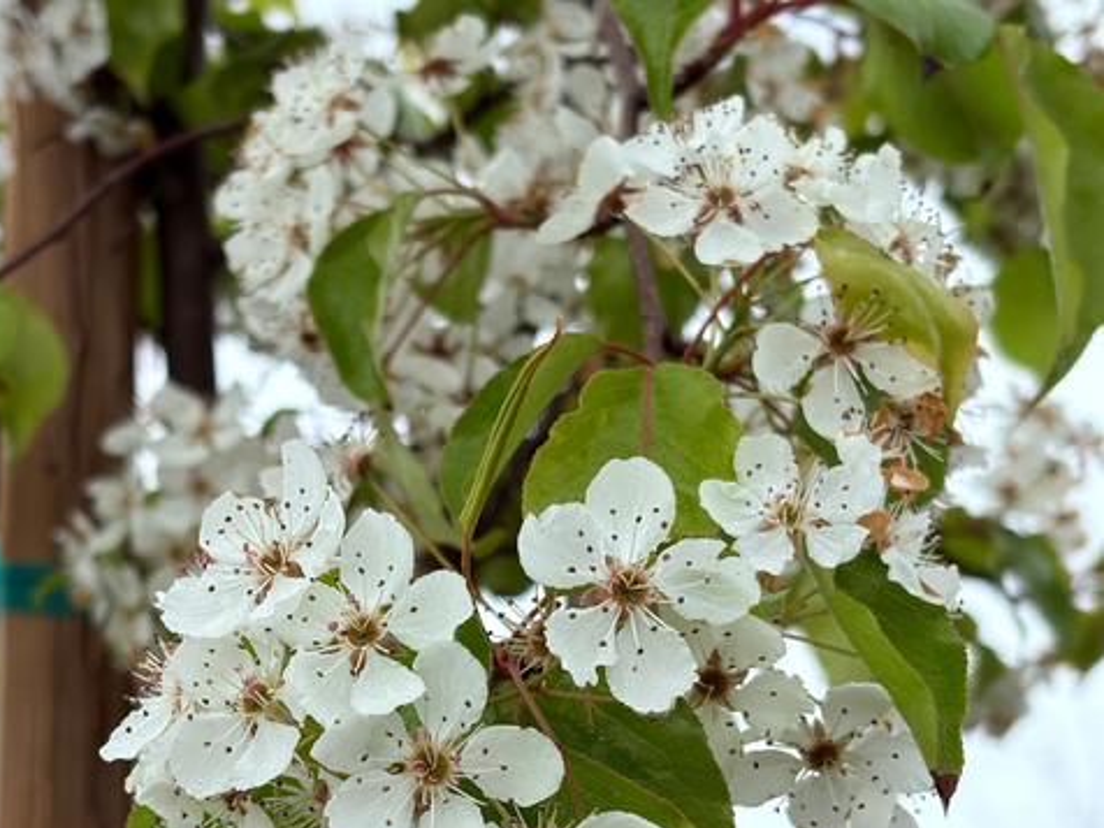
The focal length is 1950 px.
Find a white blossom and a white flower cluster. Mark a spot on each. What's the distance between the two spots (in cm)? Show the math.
White blossom: pixel (629, 583), depth ≈ 20.6 cm
White flower cluster: pixel (356, 794), depth ≈ 19.9 cm
Gap in the image plane ≈ 3.6 cm
Depth gap = 20.6 - 19.9 = 0.7 cm
Straight-line distance = sqrt(gap in the image plane^2 + depth gap^2) = sqrt(3.6^2 + 0.7^2) = 3.7 cm
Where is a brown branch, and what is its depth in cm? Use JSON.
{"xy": [112, 184], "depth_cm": 40.3}
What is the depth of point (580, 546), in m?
0.205
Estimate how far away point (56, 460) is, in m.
0.453
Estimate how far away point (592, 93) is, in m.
0.373
